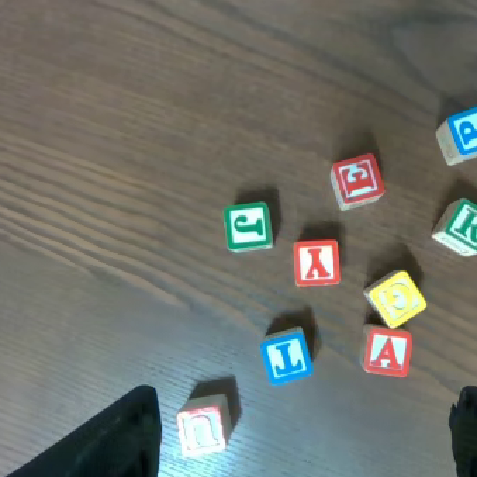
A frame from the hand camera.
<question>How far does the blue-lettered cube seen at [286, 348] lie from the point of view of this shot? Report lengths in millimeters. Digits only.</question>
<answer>309</answer>
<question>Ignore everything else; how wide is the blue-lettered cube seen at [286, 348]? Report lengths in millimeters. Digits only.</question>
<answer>31</answer>
